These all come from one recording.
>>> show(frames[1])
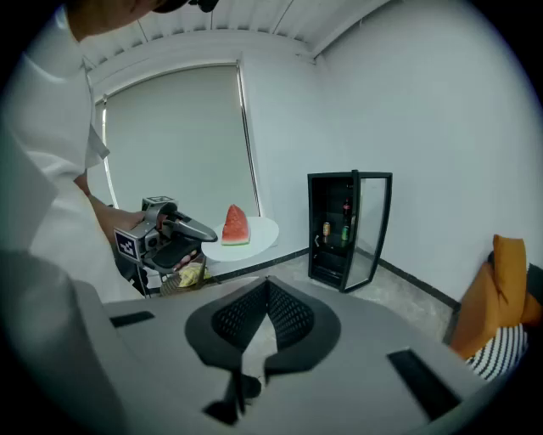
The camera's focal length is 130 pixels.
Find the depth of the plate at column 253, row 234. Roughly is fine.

0.22 m

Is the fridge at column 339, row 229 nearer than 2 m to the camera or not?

Yes

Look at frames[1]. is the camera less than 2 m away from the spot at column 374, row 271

Yes

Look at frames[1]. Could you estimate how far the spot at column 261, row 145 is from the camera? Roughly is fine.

1.12 m

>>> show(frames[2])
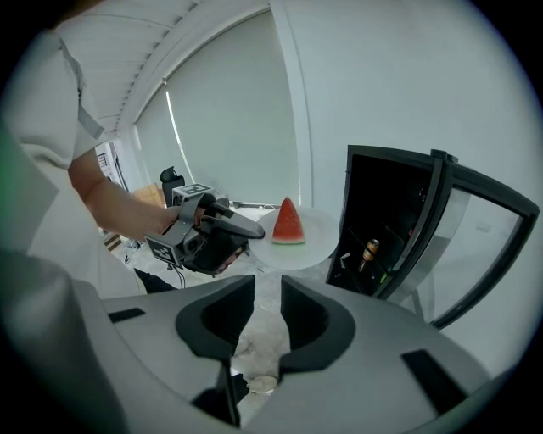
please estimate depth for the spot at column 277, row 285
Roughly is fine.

1.03 m

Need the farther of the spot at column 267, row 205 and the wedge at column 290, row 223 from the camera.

The spot at column 267, row 205

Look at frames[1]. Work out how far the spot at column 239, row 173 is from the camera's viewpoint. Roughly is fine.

1.24 m

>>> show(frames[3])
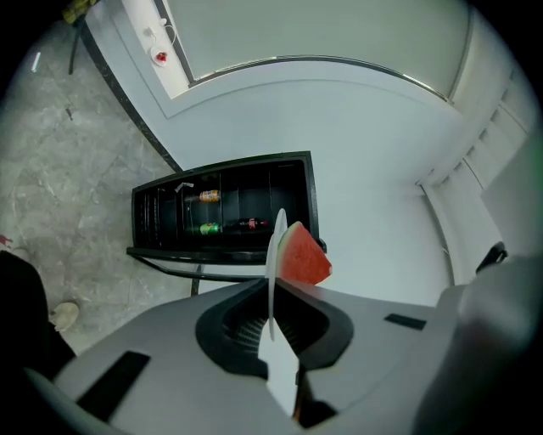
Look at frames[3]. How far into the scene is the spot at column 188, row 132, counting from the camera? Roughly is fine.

0.66 m

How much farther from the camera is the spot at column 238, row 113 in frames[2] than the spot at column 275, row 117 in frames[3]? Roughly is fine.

0.35 m

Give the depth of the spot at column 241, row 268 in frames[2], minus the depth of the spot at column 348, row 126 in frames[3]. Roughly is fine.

0.61 m

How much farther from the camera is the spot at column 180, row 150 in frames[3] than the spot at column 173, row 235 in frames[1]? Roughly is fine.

0.58 m

